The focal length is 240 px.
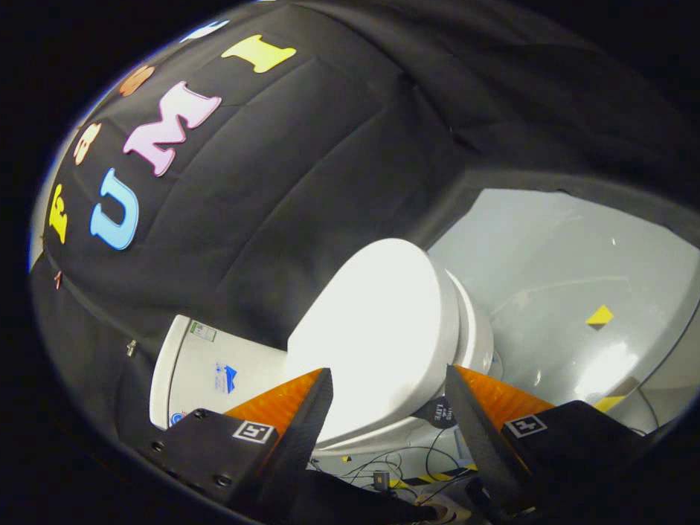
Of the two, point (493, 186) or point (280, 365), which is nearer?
point (280, 365)

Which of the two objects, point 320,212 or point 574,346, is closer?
point 574,346

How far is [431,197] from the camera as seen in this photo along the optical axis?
3.160ft

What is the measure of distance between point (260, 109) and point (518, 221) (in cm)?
98.8

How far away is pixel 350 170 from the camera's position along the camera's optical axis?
0.817 metres

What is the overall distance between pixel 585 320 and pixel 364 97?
1022mm

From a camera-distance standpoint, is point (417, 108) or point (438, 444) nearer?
point (438, 444)

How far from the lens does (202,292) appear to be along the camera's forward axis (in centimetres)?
90.4

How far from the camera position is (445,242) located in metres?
0.959

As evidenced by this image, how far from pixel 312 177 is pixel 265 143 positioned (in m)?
0.220

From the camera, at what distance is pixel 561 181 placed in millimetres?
546

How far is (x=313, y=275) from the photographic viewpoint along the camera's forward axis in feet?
3.282

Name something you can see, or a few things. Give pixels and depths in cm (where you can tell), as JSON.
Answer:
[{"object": "toilet lid", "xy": [378, 329]}, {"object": "white toilet tank", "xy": [204, 366], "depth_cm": 43.9}, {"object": "dark round sticker", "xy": [437, 412]}, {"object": "black cloth wall", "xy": [323, 158], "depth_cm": 77.2}]

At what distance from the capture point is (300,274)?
0.980 metres

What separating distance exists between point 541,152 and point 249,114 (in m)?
0.986

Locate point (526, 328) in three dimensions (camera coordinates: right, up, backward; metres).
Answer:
(0.431, -0.187, -0.468)

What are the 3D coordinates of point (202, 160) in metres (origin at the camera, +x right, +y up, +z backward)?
(-0.530, 0.405, -0.665)

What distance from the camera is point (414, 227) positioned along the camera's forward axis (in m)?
1.017
